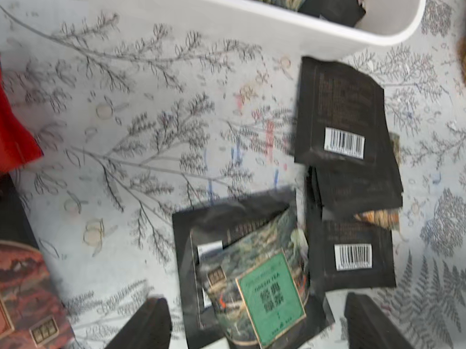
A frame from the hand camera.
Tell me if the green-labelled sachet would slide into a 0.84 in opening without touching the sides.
No.
